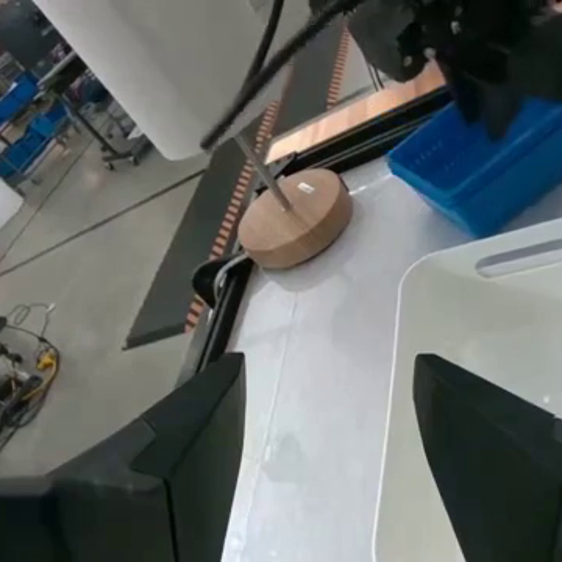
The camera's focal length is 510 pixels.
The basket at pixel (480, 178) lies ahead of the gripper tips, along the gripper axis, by 30.3 cm.
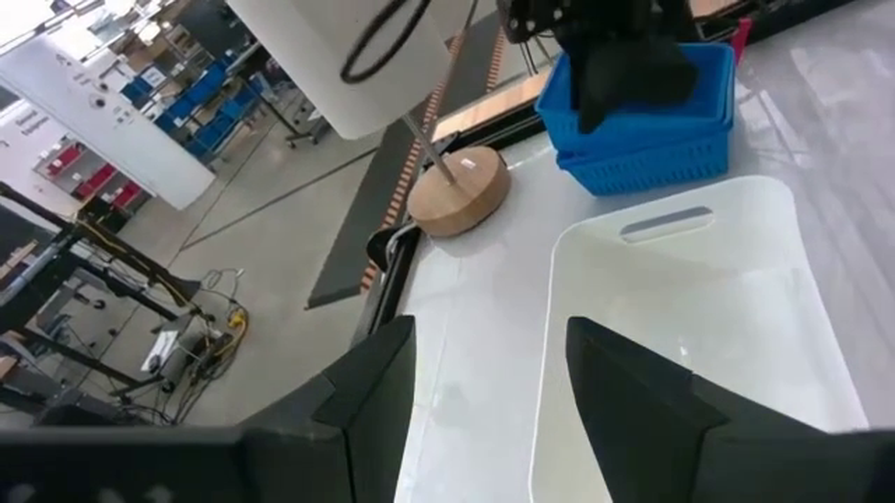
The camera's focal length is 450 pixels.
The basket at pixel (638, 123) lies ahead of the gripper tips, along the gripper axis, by 31.2 cm.
